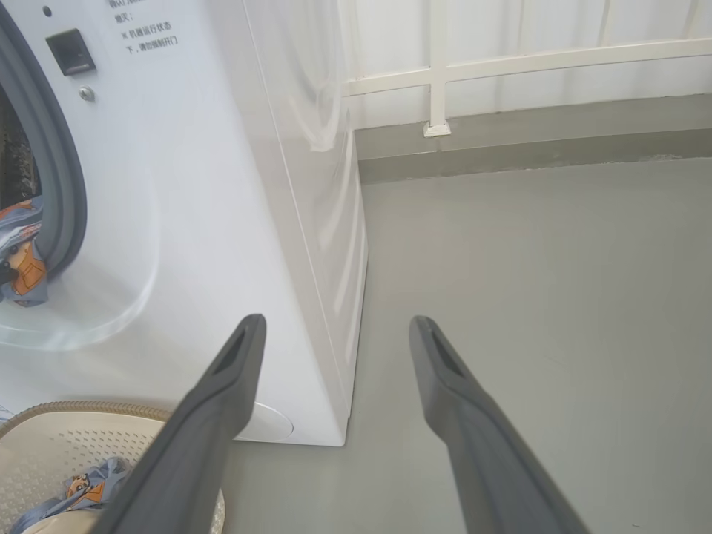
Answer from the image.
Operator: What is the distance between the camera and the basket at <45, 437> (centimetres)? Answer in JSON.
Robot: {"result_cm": 39.9}
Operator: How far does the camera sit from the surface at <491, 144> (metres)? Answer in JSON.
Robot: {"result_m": 0.888}
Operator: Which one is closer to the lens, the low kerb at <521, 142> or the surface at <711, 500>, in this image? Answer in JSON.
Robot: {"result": "surface at <711, 500>"}
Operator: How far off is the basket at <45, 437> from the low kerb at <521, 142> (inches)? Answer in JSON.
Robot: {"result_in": 40.5}
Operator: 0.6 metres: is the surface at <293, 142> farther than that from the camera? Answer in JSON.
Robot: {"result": false}
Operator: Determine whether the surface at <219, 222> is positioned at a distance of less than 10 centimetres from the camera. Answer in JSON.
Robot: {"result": false}
